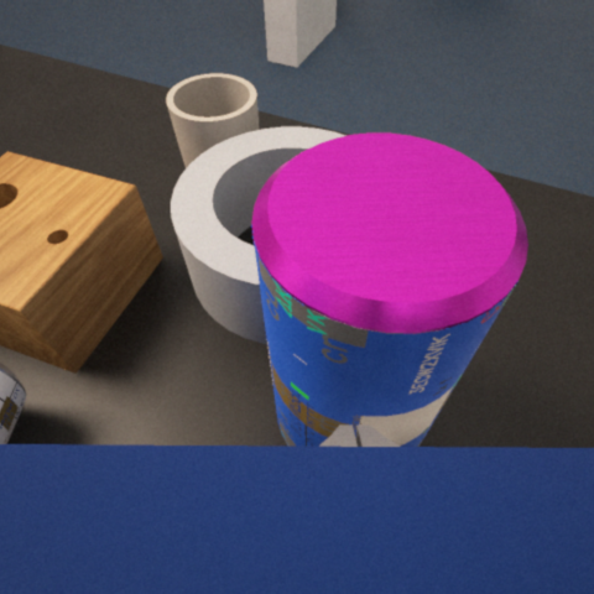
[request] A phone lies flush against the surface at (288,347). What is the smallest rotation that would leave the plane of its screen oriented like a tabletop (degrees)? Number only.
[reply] 90
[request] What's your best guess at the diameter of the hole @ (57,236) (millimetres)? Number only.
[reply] 9
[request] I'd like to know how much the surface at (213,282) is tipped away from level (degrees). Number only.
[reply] 90
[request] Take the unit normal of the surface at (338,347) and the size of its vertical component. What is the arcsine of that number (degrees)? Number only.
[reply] 0
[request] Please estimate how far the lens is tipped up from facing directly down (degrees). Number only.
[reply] 37
